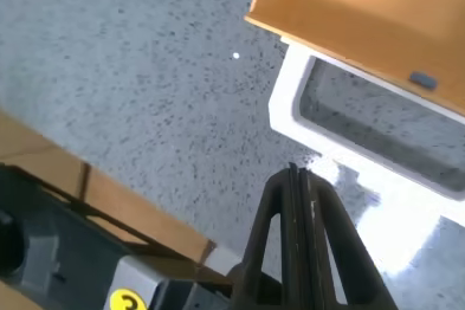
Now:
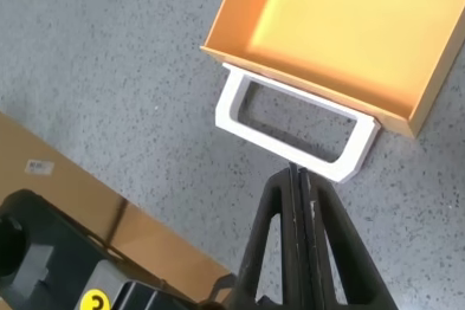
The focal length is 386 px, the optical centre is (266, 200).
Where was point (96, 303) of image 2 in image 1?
[128, 303]
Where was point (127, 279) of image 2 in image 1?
[160, 278]
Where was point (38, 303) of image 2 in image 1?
[59, 298]
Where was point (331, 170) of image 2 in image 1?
[459, 211]
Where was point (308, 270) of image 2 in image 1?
on the gripper
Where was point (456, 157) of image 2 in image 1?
out of view
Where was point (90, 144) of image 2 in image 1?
[73, 121]
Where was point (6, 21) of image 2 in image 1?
out of view
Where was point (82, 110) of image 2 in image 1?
[47, 70]
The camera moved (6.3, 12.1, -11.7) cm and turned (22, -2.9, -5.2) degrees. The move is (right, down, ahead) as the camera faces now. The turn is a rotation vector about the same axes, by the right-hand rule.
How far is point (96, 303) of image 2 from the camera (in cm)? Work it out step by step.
Same point in image 1: (128, 303)
Lens distortion: small
Corrected for the turn = (128, 303) rotated by (-22, 2.9, 5.2) degrees = (107, 470)
Shift in y = 470 − 303 = 167 px
Pixels from centre = 470 − 200 = 270 px
Depth = (focal length × move down − pixels from centre × move ahead) ÷ shift = (386 × 12.1 − 270 × (-11.7)) ÷ 167 = (4670.6 − (-3159)) ÷ 167 = 7829.6 ÷ 167 = 46.9 cm
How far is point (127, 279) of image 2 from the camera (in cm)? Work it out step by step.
Same point in image 1: (160, 278)
Lens distortion: small
Corrected for the turn = (160, 278) rotated by (-22, 2.9, 5.2) degrees = (150, 440)
Shift in y = 440 − 279 = 161 px
Pixels from centre = 440 − 200 = 240 px
Depth = (focal length × move down − pixels from centre × move ahead) ÷ shift = (386 × 12.1 − 240 × (-11.7)) ÷ 161 = (4670.6 − (-2808)) ÷ 161 = 7478.6 ÷ 161 = 46.5 cm
